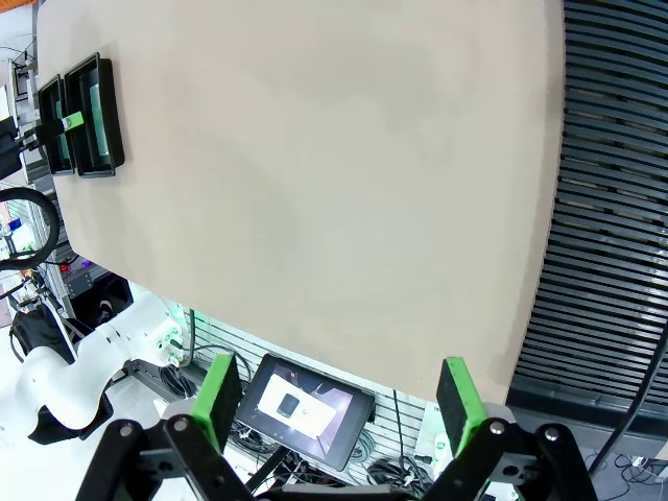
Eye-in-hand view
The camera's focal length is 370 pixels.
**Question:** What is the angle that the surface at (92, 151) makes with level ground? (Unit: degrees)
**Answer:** 21

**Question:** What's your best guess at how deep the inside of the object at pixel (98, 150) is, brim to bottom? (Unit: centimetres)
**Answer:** 2.6

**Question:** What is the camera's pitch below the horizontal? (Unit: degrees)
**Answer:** 52

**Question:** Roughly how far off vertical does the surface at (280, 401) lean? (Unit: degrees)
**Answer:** 33

